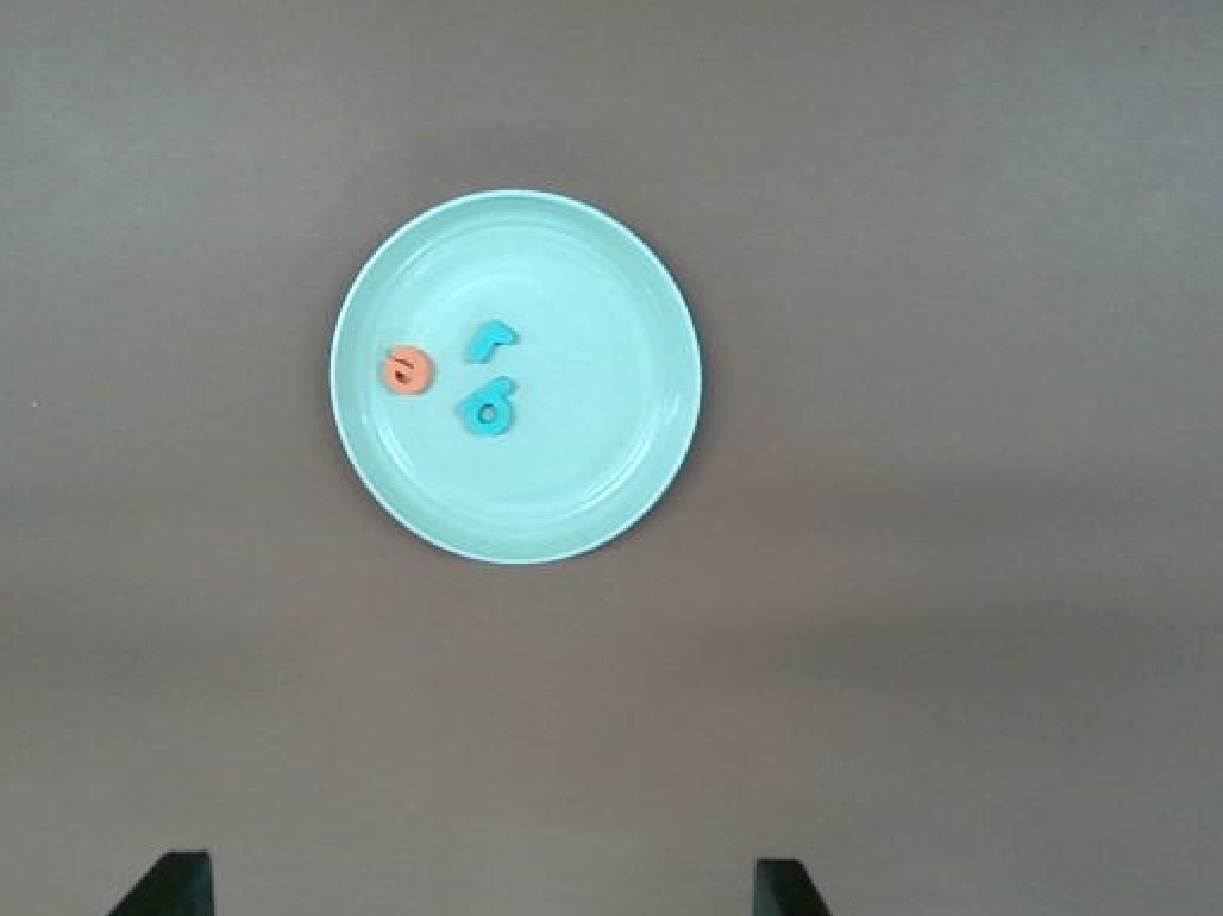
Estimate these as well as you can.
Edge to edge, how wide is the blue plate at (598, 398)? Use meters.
Close to 0.198 meters.
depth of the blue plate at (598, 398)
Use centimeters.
That's 51.3 centimeters.
